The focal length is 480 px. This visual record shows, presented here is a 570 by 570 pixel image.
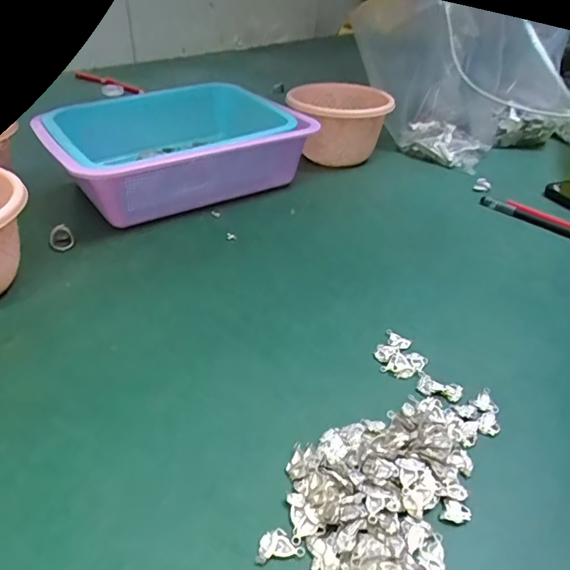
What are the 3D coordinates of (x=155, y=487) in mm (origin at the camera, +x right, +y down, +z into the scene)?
(-75, 117, 276)

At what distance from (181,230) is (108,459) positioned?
0.292 meters

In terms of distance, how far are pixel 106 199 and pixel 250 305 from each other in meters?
0.200

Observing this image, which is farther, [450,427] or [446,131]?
[446,131]

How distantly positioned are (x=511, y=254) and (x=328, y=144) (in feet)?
0.979

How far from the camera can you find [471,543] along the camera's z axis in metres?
0.253

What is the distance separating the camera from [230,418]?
1.051 feet

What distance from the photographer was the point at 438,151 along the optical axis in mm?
720

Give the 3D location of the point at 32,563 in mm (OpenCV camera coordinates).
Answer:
(-128, 141, 242)

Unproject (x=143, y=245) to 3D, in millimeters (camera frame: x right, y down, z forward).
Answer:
(-148, -41, 497)

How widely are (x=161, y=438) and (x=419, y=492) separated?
15.9 centimetres

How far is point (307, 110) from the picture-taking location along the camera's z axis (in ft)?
2.156

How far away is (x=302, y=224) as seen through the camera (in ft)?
1.812

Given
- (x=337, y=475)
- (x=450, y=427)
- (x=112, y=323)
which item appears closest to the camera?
(x=337, y=475)

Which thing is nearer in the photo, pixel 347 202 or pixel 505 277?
pixel 505 277

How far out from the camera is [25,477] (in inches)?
11.02

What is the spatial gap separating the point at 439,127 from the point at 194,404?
0.588 m

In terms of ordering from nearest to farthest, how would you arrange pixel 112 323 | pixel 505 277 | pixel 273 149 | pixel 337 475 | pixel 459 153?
1. pixel 337 475
2. pixel 112 323
3. pixel 505 277
4. pixel 273 149
5. pixel 459 153

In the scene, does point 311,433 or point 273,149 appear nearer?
point 311,433

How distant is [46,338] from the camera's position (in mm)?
378

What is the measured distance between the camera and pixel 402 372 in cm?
35.4

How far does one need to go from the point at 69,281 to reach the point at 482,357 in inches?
14.26

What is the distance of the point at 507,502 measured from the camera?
0.275 m
